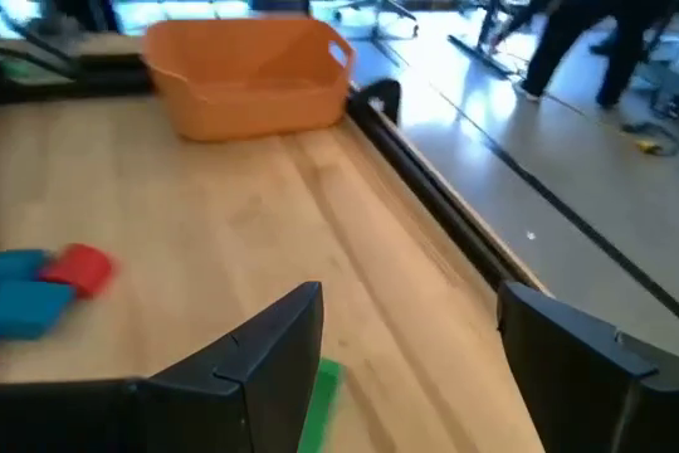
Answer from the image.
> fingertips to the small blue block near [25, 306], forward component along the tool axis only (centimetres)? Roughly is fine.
About 11 centimetres along the axis.
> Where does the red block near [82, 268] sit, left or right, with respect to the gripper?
Left!
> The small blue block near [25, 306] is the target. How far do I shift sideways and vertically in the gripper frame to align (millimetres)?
The in-plane displacement from the gripper axis to the small blue block near [25, 306] amounts to 220 millimetres to the left and 72 millimetres down.
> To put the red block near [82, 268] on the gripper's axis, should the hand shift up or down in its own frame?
In gripper coordinates, pointing straight at the red block near [82, 268] requires the gripper to move down.
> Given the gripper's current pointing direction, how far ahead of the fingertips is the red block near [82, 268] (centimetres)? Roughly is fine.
The red block near [82, 268] is 14 centimetres ahead.
